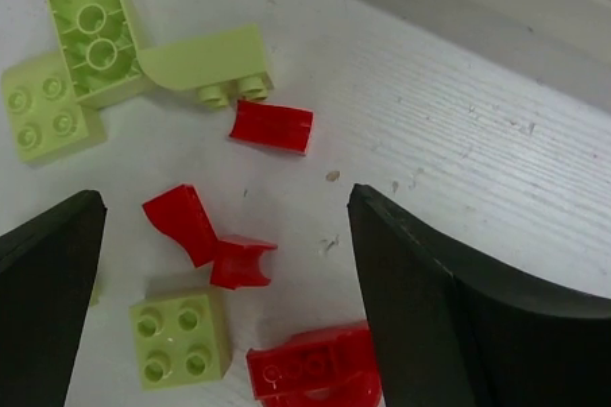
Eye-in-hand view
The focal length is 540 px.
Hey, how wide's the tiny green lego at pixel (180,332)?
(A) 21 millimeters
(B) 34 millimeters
B
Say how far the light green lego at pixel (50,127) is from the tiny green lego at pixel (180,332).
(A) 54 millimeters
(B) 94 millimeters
B
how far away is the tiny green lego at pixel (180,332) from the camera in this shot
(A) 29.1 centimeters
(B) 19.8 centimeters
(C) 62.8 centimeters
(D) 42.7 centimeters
B
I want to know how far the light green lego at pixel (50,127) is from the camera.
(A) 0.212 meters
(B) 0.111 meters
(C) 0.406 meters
A
